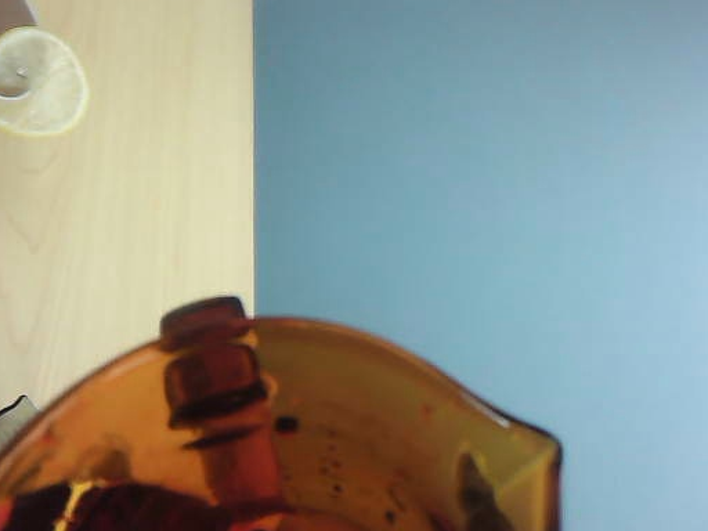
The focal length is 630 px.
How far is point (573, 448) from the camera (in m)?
1.46
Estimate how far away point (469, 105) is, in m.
1.95
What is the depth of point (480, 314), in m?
1.65
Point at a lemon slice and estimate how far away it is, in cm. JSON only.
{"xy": [28, 61], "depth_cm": 32.3}
